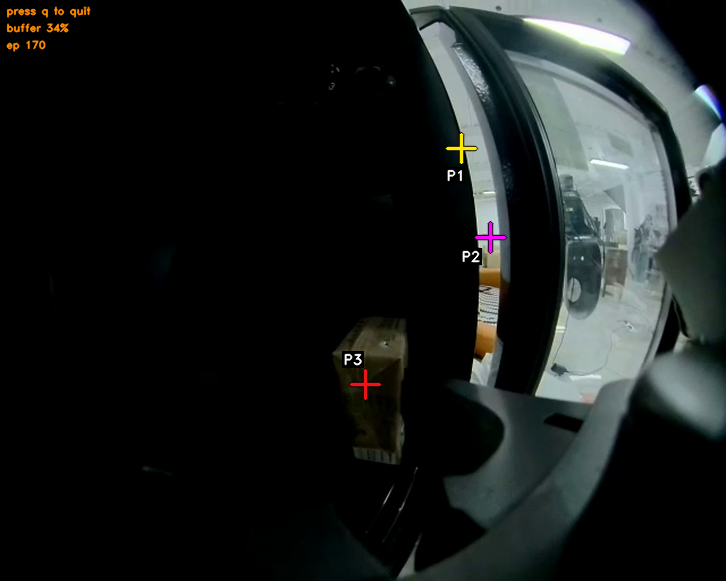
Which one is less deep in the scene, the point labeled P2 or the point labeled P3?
the point labeled P3

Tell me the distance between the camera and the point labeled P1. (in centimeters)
8.8 cm

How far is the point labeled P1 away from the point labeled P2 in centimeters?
372.1 cm

